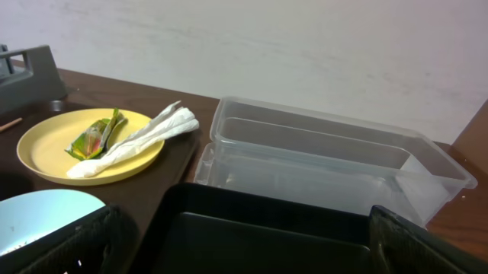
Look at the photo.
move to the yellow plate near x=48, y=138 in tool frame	left: 285 mm, down: 81 mm and forward: 251 mm
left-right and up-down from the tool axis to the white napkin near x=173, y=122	left: 111 mm and down: 74 mm
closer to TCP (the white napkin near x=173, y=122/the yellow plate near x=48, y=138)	the white napkin
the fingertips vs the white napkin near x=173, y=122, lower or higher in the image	lower
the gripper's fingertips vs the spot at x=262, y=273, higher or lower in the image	higher
